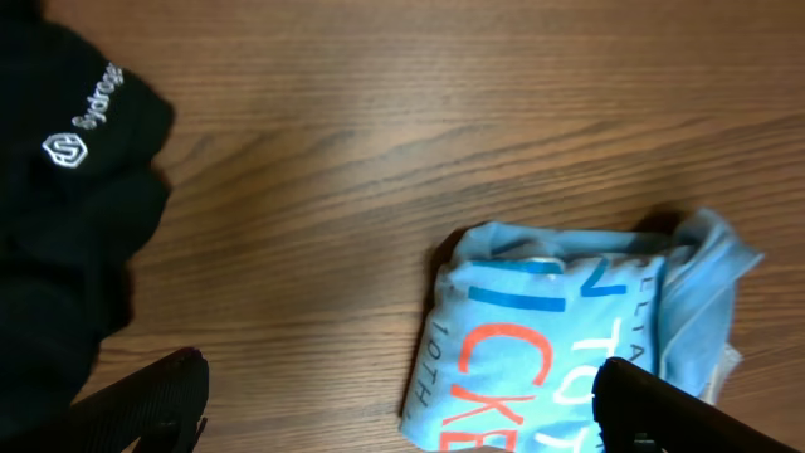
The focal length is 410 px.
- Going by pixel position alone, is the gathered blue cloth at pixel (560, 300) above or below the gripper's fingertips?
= Above
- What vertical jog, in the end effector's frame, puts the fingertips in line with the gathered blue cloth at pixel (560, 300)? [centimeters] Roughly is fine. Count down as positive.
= 6
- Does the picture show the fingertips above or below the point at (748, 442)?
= Above
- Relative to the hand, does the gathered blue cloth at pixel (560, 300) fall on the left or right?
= right
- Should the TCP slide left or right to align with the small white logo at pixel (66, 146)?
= left
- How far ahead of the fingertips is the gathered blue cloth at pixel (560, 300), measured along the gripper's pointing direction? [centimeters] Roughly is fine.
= 12
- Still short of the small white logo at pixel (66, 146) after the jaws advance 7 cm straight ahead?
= Yes
